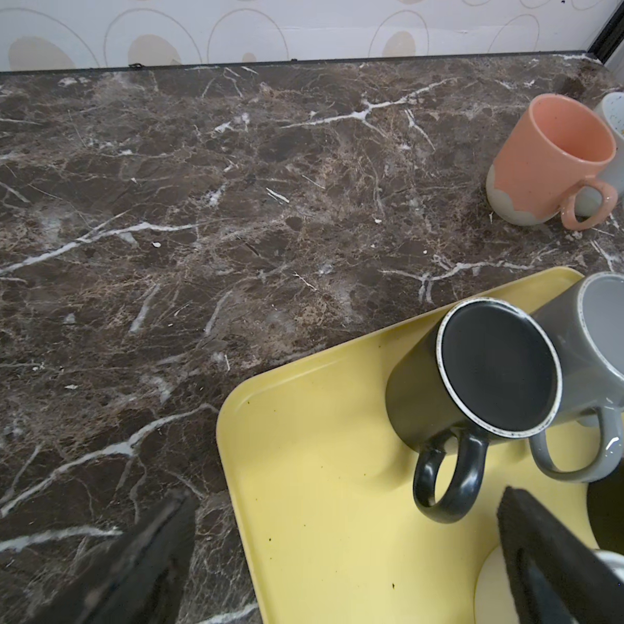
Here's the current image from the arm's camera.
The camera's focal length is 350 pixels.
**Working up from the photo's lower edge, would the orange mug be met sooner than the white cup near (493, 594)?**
no

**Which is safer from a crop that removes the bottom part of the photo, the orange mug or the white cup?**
the orange mug

